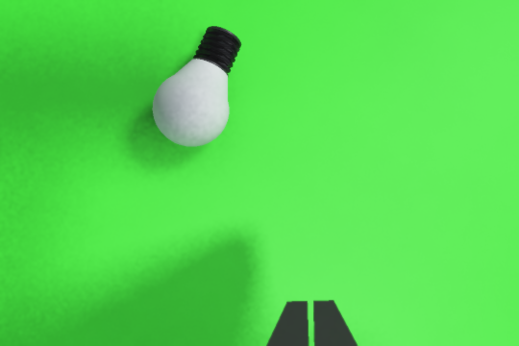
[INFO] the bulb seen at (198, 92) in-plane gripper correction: 3.0 centimeters to the left; 3.2 centimeters up
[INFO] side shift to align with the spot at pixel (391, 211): 2.8 centimeters to the right
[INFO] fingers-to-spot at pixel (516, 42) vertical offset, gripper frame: 3.8 centimeters up
